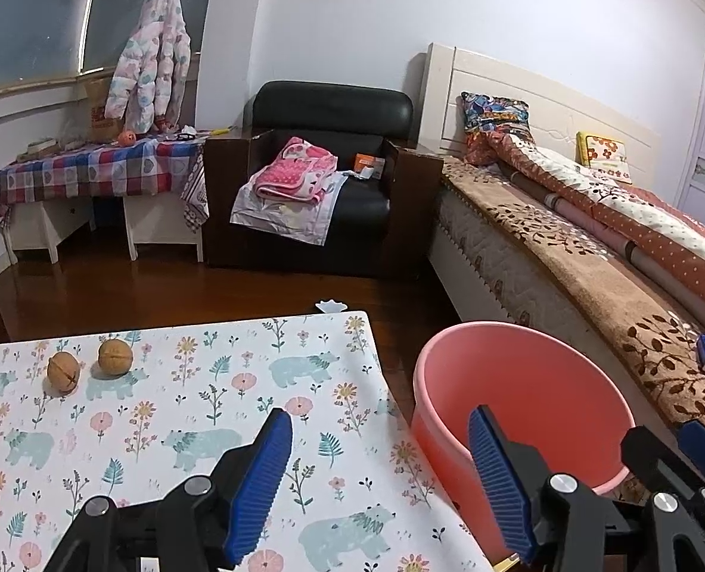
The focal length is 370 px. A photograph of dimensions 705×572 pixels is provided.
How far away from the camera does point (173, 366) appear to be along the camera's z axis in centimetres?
31.4

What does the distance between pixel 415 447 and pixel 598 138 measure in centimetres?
225.5

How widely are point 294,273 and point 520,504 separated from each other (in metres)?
1.456

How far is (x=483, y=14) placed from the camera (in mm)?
1547

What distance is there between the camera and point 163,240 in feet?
4.850

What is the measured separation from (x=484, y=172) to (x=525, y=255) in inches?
31.01

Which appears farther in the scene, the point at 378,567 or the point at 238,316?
the point at 238,316

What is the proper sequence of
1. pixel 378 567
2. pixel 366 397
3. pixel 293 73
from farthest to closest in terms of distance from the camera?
pixel 293 73
pixel 366 397
pixel 378 567

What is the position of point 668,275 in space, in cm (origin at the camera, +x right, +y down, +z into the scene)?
(66.6, -4.2, 56.8)

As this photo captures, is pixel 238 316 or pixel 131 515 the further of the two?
pixel 238 316

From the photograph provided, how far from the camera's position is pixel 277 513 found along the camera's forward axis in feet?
0.683

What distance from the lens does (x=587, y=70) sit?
1.631 m

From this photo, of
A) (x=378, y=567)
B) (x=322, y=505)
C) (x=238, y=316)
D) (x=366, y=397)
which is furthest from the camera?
(x=238, y=316)

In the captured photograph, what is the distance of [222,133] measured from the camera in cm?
144.0

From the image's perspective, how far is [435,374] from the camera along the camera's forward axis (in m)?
0.337

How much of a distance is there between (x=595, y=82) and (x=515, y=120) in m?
0.786

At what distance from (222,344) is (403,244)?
1.166 metres

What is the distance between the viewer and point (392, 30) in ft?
5.342

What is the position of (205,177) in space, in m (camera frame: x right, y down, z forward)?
(-0.563, -0.420, 1.285)

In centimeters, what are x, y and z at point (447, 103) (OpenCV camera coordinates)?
(47.3, -96.6, 170.5)

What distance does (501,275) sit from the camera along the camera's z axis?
89.1 cm

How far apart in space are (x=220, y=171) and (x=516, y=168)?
1.140 metres

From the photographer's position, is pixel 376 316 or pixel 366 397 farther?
pixel 376 316
